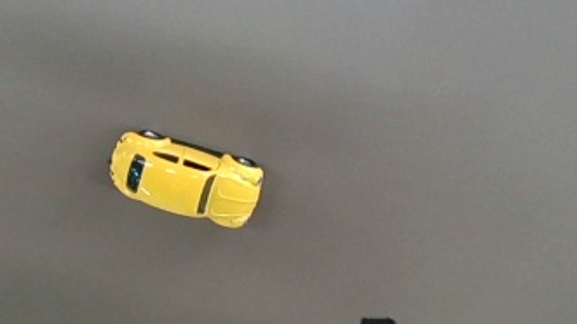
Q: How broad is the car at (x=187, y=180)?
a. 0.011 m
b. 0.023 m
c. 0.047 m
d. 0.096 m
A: c
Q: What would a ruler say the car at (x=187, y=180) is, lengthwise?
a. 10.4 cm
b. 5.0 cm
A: a
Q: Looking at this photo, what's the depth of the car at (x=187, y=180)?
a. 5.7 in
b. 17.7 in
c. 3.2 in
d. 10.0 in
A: b
